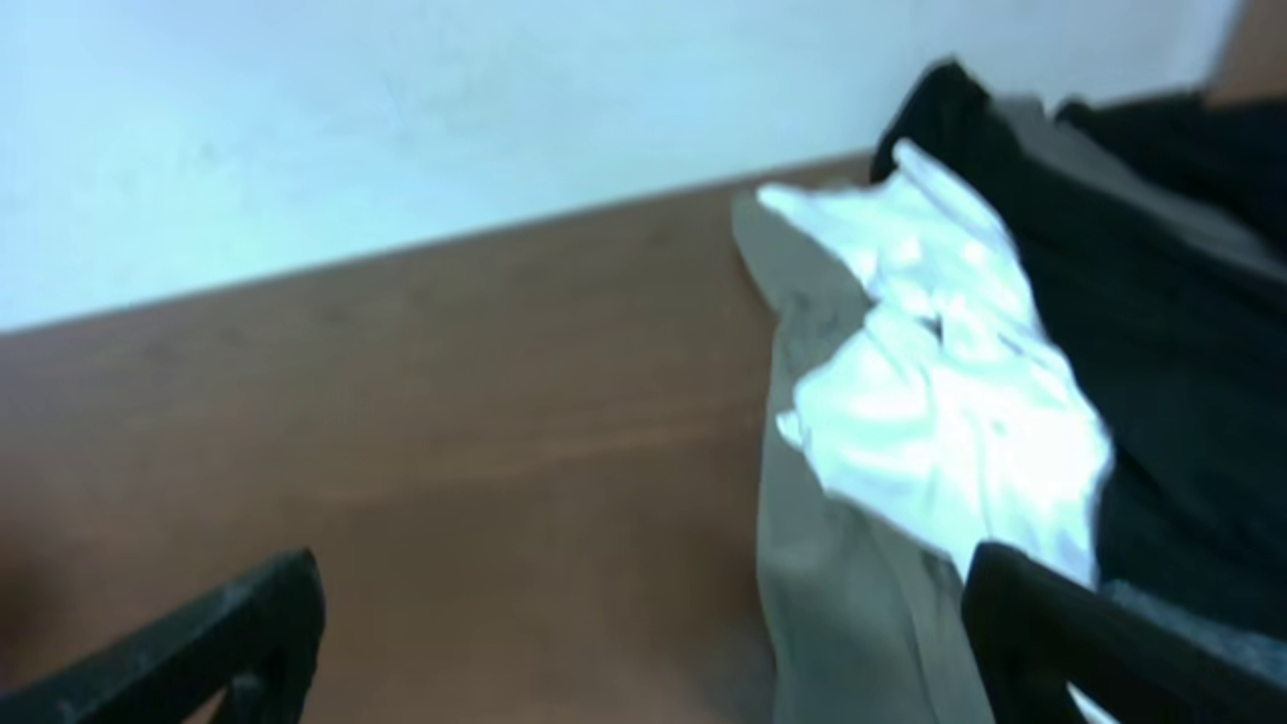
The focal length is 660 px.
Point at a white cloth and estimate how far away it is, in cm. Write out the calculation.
Location: (946, 429)
Endpoints: (802, 448), (1041, 329)
Apparent size = √((1041 − 802)² + (448 − 329)²) = 267 px
Actual size ≈ 15.3 cm
Distance = focal length × actual size / apparent size = 660 × 15.3 / 267 = 37.8 cm
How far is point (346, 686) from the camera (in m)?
0.354
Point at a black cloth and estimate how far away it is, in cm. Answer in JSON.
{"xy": [1163, 320], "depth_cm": 37.8}
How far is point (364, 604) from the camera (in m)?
0.390
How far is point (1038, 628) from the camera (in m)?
0.079
